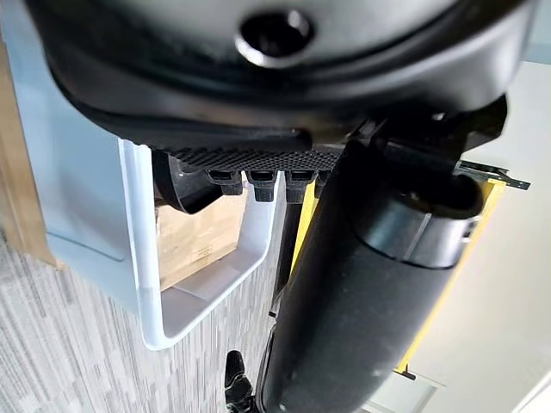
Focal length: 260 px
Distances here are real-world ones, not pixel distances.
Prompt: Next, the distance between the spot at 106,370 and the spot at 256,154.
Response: 1183 millimetres

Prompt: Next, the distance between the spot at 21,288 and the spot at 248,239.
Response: 555 millimetres

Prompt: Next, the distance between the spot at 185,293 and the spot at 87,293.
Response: 460 millimetres

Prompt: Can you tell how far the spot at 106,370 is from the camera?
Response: 918 millimetres

